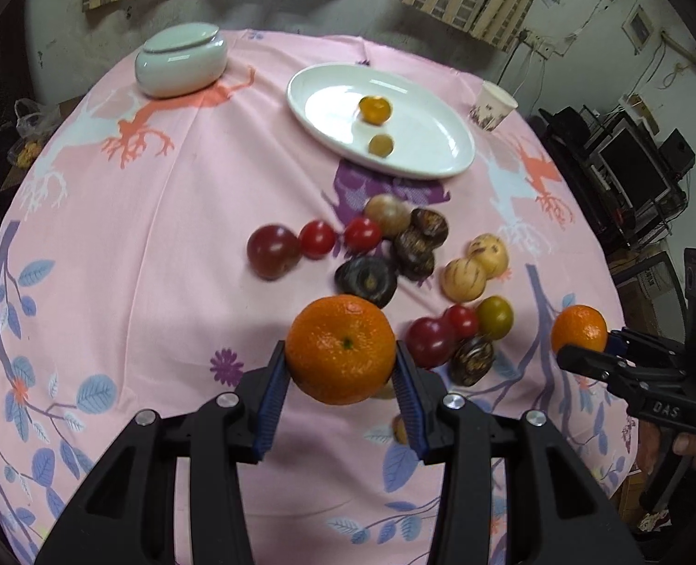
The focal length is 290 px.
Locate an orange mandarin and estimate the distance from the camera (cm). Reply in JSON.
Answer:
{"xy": [342, 349], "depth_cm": 9.7}

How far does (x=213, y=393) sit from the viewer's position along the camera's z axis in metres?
0.17

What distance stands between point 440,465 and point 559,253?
342mm

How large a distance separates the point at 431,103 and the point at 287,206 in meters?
0.32

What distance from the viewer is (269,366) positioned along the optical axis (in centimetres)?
9.7

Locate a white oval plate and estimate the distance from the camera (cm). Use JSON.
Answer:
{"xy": [433, 133], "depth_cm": 35.8}

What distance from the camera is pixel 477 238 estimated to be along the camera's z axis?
27.2 cm

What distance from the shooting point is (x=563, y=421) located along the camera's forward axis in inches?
9.06

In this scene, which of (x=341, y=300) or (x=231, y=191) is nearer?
(x=341, y=300)

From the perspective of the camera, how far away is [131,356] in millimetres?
155

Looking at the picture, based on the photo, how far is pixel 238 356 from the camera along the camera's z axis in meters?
0.18

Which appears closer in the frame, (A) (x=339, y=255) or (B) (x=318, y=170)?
(A) (x=339, y=255)

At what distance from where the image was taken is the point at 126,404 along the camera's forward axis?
0.14 metres

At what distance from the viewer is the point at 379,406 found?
0.20m

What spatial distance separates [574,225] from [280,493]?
55.7 centimetres

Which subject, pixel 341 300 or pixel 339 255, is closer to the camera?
pixel 341 300

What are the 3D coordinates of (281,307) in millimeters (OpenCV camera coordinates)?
(-49, 19, 208)

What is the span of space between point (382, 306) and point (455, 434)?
0.15 m

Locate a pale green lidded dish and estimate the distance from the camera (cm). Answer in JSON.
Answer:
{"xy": [181, 59], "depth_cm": 22.5}

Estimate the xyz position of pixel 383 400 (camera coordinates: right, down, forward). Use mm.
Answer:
(27, 89, 200)
